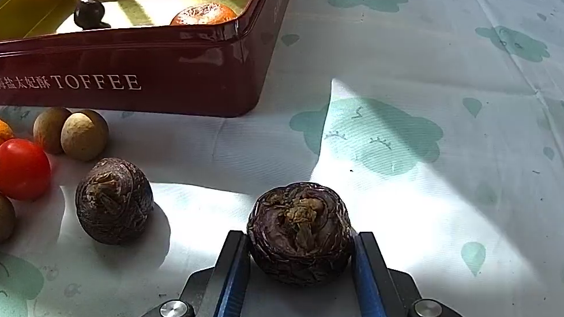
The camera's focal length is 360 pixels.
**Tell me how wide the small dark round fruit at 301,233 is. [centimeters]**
3.3

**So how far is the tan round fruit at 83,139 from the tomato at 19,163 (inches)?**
1.4

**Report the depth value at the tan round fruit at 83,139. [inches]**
5.6

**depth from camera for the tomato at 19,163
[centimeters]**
12.3

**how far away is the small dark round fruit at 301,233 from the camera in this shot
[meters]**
0.106

